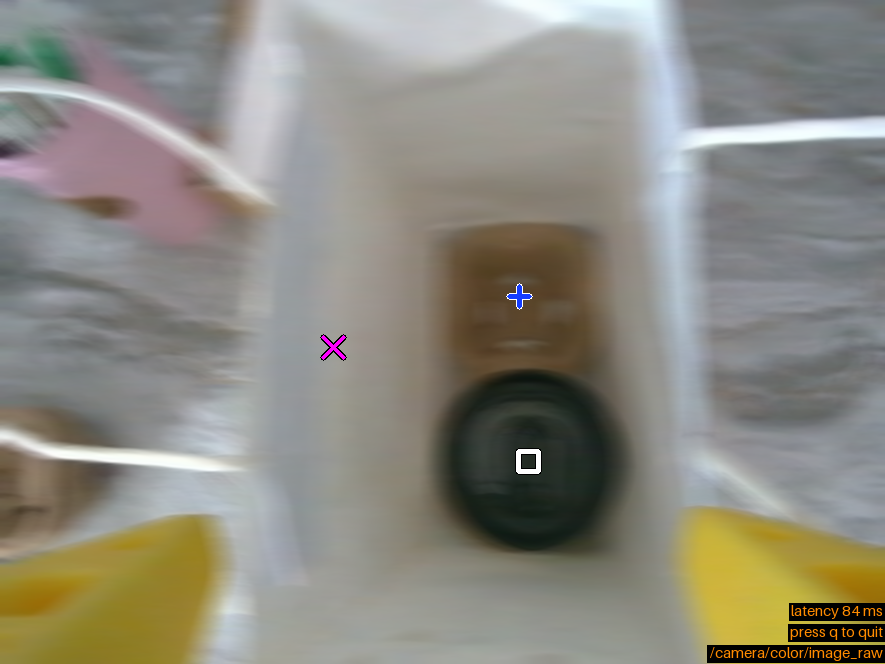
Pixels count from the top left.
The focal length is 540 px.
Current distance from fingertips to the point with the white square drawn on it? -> 171 mm.
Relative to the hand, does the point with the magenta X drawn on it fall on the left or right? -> Left.
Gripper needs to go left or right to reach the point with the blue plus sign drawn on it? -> Right.
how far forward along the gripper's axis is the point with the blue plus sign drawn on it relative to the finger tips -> 311 mm.
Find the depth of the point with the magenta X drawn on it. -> 209 mm.
